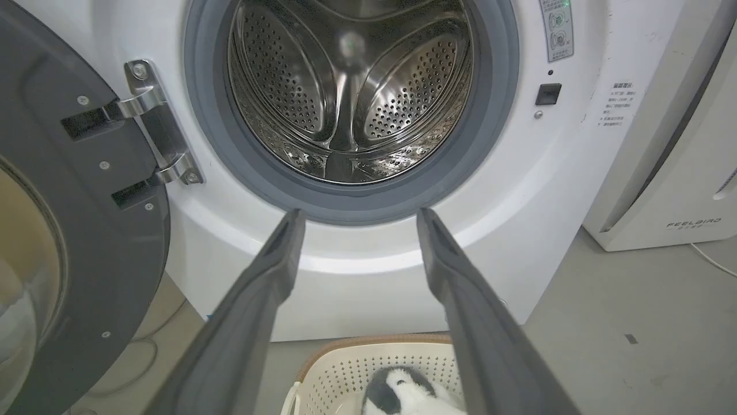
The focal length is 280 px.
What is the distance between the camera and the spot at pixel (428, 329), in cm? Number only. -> 54.7
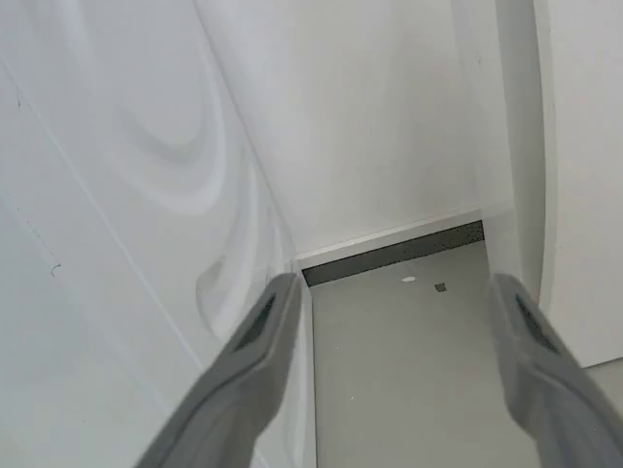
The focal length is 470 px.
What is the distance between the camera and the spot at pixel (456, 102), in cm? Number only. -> 70.1
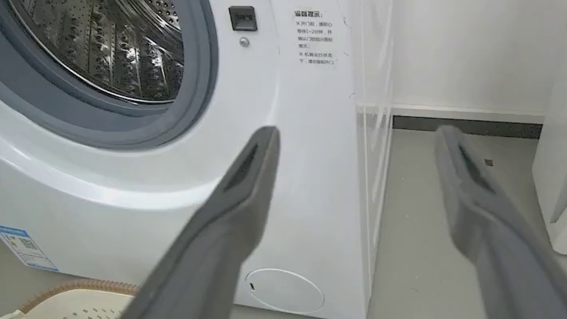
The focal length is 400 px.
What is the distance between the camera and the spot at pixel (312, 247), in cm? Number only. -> 49.5
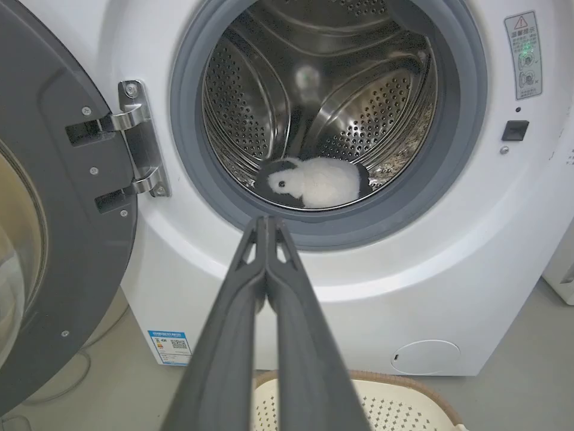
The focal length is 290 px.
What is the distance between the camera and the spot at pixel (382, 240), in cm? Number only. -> 40.6
